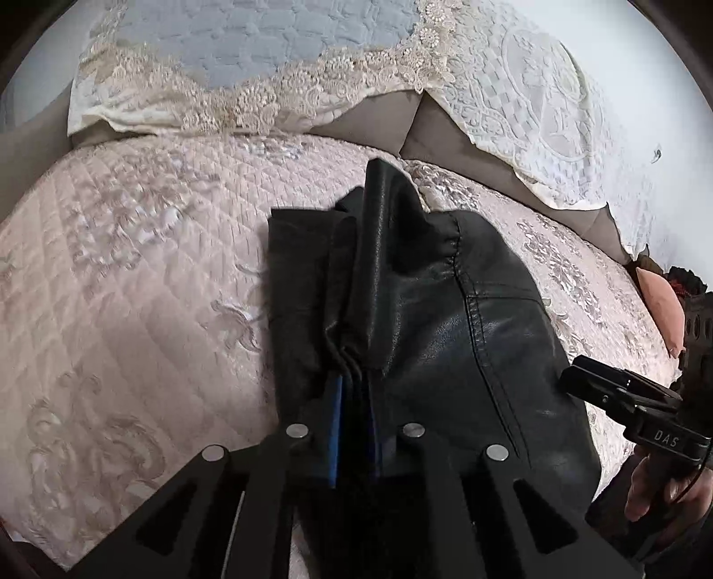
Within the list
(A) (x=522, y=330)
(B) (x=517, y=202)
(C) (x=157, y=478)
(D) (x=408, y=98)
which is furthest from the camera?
(B) (x=517, y=202)

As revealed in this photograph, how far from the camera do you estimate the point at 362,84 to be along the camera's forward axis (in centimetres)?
34.4

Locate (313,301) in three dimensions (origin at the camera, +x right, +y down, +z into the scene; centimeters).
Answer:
(-2.1, -0.1, 14.9)

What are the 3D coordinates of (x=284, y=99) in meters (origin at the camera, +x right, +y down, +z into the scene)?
(-0.106, -0.322, 0.333)

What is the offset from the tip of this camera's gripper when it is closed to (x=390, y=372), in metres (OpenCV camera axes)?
(0.018, -0.003, -0.008)

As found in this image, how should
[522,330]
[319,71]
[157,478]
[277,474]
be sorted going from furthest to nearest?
[319,71] > [522,330] > [157,478] > [277,474]

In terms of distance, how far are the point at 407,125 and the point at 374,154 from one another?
0.374ft

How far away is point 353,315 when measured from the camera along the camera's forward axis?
0.127 meters

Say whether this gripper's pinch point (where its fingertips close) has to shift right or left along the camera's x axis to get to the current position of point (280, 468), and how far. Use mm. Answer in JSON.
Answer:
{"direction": "left", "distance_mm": 19}

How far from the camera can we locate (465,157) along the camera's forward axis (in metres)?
0.481

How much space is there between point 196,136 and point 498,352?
18.72 inches

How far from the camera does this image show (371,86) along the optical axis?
13.81 inches

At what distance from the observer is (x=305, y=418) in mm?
87

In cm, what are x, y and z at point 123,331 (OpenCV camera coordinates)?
(-14.2, 1.7, 12.5)

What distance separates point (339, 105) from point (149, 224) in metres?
0.349

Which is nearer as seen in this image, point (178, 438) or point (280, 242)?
point (178, 438)

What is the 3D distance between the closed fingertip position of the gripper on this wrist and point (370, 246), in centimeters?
6.3

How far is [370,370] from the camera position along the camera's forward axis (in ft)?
0.381

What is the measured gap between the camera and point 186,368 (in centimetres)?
13.0

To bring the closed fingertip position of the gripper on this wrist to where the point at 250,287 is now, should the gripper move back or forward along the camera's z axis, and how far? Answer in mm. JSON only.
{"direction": "forward", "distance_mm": 49}

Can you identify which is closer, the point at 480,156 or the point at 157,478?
the point at 157,478

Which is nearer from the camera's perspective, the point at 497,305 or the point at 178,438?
the point at 178,438

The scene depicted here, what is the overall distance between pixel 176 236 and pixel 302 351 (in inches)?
6.02

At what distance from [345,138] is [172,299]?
1.400 feet

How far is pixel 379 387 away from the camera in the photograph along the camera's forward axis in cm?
10.4

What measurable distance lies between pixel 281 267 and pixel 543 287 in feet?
1.161

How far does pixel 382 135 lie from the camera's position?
1.479ft
